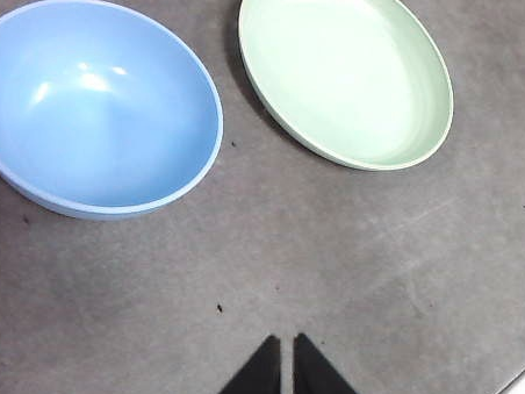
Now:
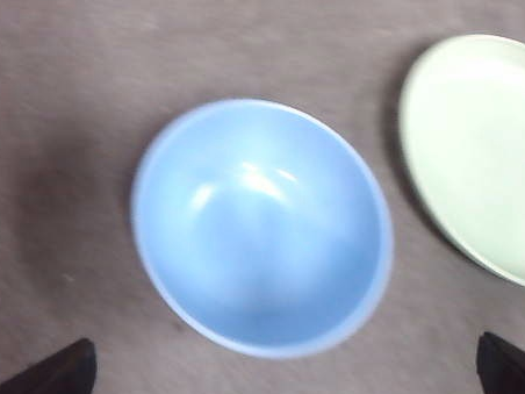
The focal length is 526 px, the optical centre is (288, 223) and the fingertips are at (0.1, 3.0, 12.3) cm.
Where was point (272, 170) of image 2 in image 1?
[109, 69]
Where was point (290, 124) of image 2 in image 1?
[122, 22]
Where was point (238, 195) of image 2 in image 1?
[76, 92]
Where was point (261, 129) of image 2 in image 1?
[93, 27]
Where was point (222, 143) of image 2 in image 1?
[53, 40]
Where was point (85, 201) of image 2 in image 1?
out of view
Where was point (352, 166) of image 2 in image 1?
[184, 58]
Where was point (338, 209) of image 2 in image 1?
[177, 102]
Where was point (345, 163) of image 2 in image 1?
[177, 55]
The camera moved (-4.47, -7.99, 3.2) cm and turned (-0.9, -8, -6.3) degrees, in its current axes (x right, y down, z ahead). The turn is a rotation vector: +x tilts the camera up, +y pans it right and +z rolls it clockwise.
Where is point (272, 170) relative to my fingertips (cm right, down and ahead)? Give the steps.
Match in image 1: (109, 69)
Lens distortion: small
With the camera's turn undone = (109, 69) rotated by (0.9, 8, 6.3) degrees = (205, 51)
Disparity in y = 51 - 170 = -119 px
Pixels from centre = 51 - 223 = -172 px
Depth = (focal length · move down - pixels from centre · move ahead) / disparity = (526 · (-7.99) - (-172) · 3.2) / (-119) = (-4202.74 - (-550.4)) / (-119) = -3652.34 / (-119) = 30.7 cm
Right of the camera = (x - centre x) · depth / focal length = (272 - 288) · 30.7 / 526 = -0.9 cm
Down from the camera = (y - centre y) · depth / focal length = (170 - 223) · 30.7 / 526 = -3.1 cm
From the fingertips = (right, down, depth) - fingertips = (-0.9, -3.1, 30.7) - (0.1, 3.0, 12.3) = (-1.0, -6.1, 18.4) cm
Between the fingers? no
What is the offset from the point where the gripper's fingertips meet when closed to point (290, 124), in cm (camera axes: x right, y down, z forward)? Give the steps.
Match in image 1: (122, 22)
Lens distortion: small
With the camera's turn undone = (122, 22) rotated by (0.9, 8, 6.3) degrees = (222, 6)
Disparity in y = 6 - 124 = -118 px
Pixels from centre = 6 - 223 = -217 px
Depth = (focal length · move down - pixels from centre · move ahead) / disparity = (526 · (-7.99) - (-217) · 3.2) / (-118) = (-4202.74 - (-694.4)) / (-118) = -3508.34 / (-118) = 29.7 cm
Right of the camera = (x - centre x) · depth / focal length = (290 - 288) · 29.7 / 526 = 0.1 cm
Down from the camera = (y - centre y) · depth / focal length = (124 - 223) · 29.7 / 526 = -5.6 cm
From the fingertips = (right, down, depth) - fingertips = (0.1, -5.6, 29.7) - (0.1, 3.0, 12.3) = (0.0, -8.6, 17.4) cm
Between the fingers? no
